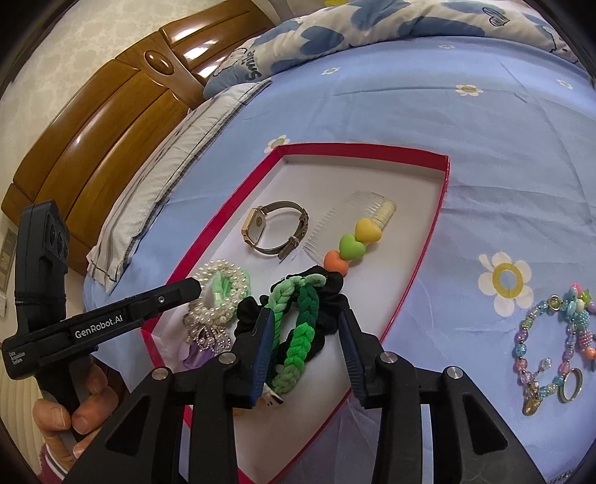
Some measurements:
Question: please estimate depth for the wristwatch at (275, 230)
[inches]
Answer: It's roughly 9.2 in from the lens.

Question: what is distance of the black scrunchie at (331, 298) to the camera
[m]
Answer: 0.145 m.

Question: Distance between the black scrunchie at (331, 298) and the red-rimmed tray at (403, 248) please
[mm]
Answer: About 68 mm.

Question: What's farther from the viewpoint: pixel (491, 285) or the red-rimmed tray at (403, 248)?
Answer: The red-rimmed tray at (403, 248), it's more distant.

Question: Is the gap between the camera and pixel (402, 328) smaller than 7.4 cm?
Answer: no

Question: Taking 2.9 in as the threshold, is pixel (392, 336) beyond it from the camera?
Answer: yes

